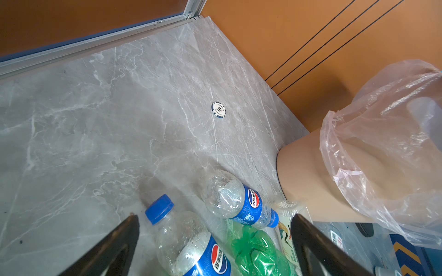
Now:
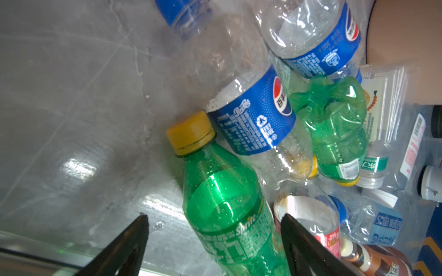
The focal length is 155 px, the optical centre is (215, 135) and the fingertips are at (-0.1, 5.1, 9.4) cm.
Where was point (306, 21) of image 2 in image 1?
[228, 204]
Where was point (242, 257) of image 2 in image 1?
out of view
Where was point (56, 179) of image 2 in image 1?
out of view
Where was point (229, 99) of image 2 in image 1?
[184, 271]
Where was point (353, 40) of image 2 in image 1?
[257, 207]
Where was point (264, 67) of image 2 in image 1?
[205, 245]
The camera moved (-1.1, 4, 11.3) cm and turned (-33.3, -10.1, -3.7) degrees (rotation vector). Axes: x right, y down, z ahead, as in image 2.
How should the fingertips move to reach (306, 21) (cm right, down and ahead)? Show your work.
Same point in image 1: (228, 204)
Lens distortion: small, but non-square pixels can throw off triangulation
Depth: about 11.5 cm
Right of the camera: about 6.8 cm
Down from the camera: about -7.9 cm
Offset = (right, down, depth) - fingertips = (6.8, -7.9, 11.5) - (-0.1, 5.1, 9.4) = (6.9, -13.0, 2.1) cm
Between the fingers? no
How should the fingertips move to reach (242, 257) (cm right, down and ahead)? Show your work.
Same point in image 1: out of view, so can't triangulate
Depth: about 9.8 cm
Right of the camera: about 1.7 cm
Down from the camera: about 7.3 cm
Offset = (right, down, depth) - fingertips = (1.7, 7.3, 9.8) - (-0.1, 5.1, 9.4) = (1.8, 2.2, 0.4) cm
Between the fingers? no
